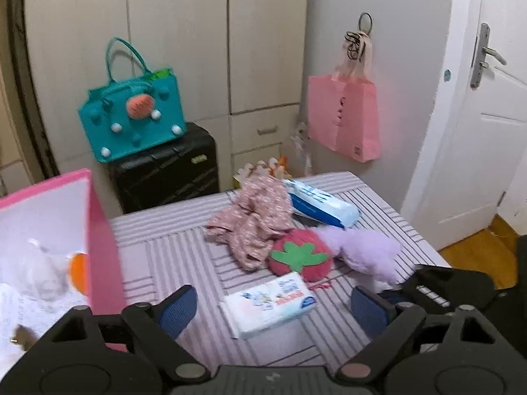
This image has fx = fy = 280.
Based on this photo, what's the distance between the cupboards located at x=177, y=47 and the tissue pack located at x=270, y=304?
A: 424 millimeters
B: 924 millimeters
Answer: B
Can u tell how long the tissue pack located at x=270, y=304 is
A: 19 millimeters
B: 84 millimeters
C: 40 millimeters
Answer: B
I want to know how far the pink paper bag located at x=343, y=115 is from the white door located at x=494, y=104.
A: 423 millimeters
B: 599 millimeters
Answer: B
Between the teal felt bag located at x=132, y=115 and the cupboards located at x=177, y=47, which is nearer the lens?
A: the teal felt bag
B: the cupboards
Answer: A
